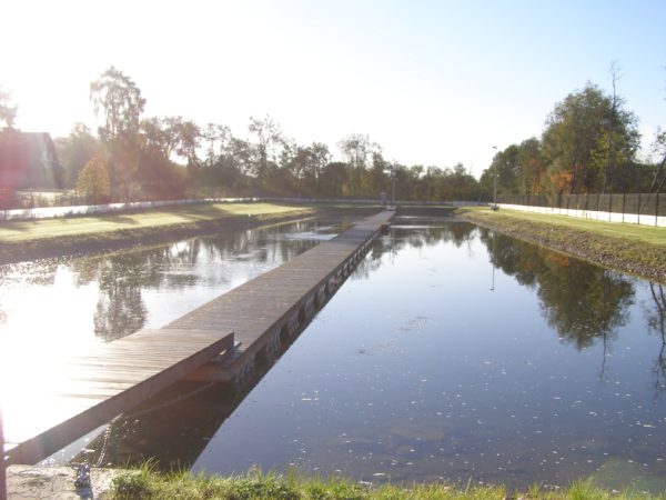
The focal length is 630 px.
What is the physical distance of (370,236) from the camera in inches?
1313

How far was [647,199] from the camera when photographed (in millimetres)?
33531

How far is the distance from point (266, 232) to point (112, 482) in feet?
119

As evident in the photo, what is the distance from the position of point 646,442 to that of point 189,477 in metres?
5.03

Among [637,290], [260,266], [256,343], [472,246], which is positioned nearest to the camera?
[256,343]

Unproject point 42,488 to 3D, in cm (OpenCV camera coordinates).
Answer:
(-213, 174, 461)

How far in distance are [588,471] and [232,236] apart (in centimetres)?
3292

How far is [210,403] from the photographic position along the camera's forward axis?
834 centimetres

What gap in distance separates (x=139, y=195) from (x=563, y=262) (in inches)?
1657

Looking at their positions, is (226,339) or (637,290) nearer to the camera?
(226,339)

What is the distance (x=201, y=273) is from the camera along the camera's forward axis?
20.3 metres

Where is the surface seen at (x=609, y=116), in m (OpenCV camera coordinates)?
(26.51, -12.81, 60.19)

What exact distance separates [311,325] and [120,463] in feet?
24.2

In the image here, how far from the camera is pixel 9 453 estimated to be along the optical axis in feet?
15.3

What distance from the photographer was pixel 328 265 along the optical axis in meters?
20.2

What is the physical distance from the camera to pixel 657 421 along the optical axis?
7.72m

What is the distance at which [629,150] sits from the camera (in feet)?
205

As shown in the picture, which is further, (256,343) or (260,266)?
(260,266)

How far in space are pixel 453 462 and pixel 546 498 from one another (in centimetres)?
155

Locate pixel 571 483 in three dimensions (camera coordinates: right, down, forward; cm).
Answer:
(230, 225, 606)

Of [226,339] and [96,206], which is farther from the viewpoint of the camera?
[96,206]

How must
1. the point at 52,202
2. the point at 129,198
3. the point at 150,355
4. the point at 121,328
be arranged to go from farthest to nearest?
the point at 129,198, the point at 52,202, the point at 121,328, the point at 150,355

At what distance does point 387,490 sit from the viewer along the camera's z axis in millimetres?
5082
